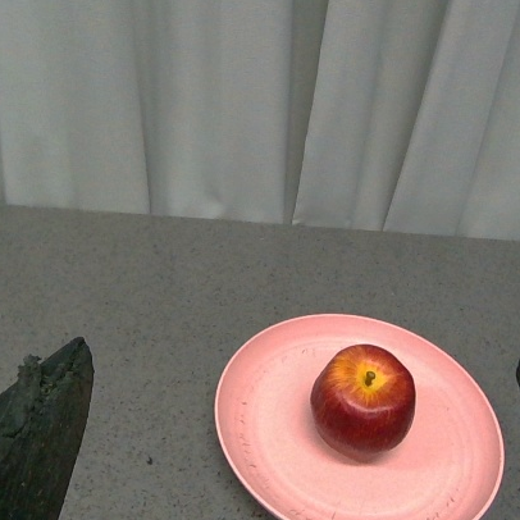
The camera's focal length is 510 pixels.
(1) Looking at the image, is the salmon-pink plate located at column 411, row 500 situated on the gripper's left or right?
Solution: Right
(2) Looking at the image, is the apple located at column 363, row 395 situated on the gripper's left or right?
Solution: Right
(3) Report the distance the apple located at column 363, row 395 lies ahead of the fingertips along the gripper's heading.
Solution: About 19.3 cm
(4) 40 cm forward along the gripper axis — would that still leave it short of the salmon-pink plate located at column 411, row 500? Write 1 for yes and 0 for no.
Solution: 0
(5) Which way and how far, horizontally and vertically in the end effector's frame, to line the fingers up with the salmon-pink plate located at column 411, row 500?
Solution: Right: 10.7 cm and down: 27.1 cm
